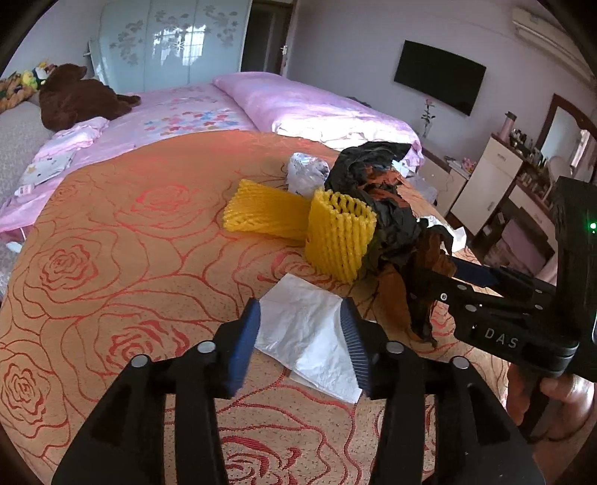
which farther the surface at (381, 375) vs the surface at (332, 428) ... surface at (332, 428)
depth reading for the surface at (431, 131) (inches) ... 65
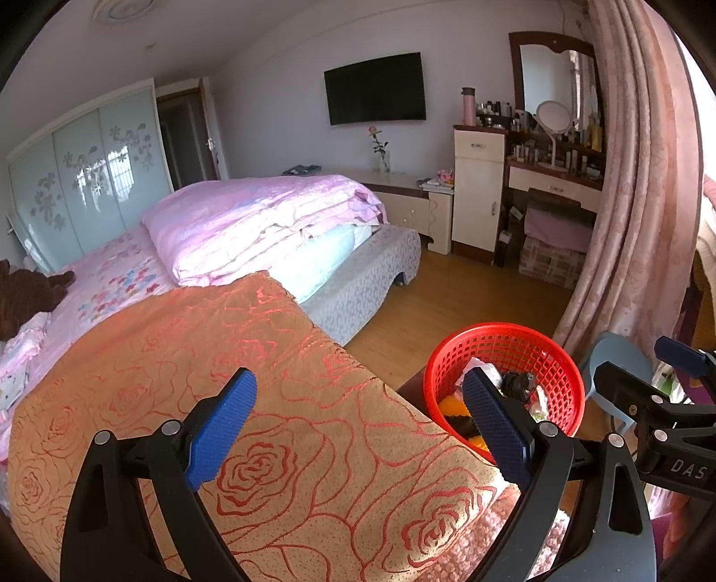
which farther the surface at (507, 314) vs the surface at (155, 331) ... surface at (507, 314)
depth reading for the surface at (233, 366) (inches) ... 10
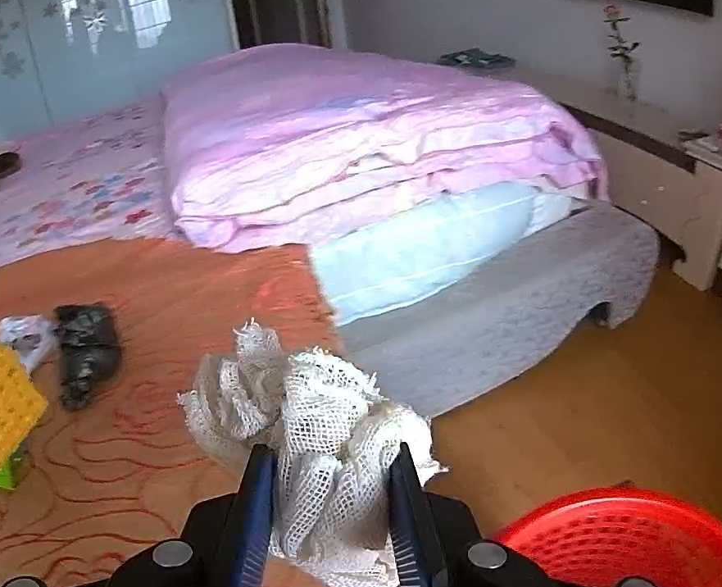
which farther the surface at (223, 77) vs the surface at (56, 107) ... surface at (56, 107)
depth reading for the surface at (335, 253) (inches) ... 33
